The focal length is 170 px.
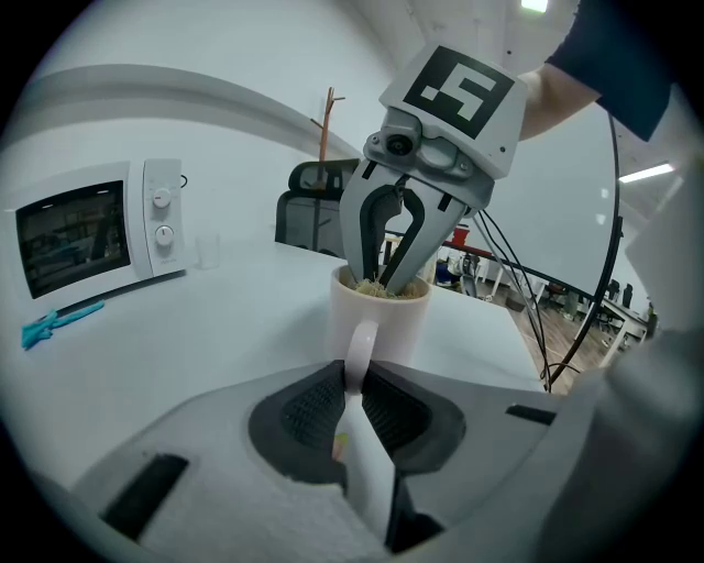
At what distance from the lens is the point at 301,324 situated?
212 millimetres

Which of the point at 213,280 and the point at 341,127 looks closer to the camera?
the point at 213,280

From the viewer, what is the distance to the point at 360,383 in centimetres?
9.7

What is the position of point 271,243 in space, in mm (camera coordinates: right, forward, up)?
(-352, 689, 163)

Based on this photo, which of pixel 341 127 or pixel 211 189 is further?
pixel 341 127

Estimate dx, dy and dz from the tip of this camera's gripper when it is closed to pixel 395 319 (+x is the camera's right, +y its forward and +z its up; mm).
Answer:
(24, 5, 25)

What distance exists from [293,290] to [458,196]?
0.929ft

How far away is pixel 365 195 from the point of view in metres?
0.127

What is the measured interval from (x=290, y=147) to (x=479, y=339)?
127.1cm

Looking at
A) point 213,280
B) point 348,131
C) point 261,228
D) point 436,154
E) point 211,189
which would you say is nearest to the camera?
point 436,154

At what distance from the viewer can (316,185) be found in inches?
26.82

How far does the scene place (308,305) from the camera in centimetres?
25.9

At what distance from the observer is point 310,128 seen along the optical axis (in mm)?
845

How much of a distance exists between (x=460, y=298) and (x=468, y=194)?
0.318 meters

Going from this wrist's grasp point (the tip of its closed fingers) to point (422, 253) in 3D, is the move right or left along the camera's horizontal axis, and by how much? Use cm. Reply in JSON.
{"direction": "right", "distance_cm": 4.2}

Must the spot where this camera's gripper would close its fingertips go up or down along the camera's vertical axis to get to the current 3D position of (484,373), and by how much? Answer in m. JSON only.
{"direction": "down", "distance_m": 0.055}

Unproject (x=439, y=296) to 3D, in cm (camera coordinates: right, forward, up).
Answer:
(19.6, 34.1, -3.6)

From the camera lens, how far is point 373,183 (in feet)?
0.399

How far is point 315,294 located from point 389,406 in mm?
242

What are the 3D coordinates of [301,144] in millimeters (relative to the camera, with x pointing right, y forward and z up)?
(-326, 912, 913)

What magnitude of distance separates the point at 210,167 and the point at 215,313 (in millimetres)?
811

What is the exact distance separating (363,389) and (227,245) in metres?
0.757

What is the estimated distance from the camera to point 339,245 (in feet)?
2.169

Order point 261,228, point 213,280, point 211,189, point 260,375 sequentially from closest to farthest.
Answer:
point 260,375 < point 213,280 < point 211,189 < point 261,228

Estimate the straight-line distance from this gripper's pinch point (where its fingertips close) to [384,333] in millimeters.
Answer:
23

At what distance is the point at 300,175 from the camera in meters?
0.657

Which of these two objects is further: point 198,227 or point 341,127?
point 341,127
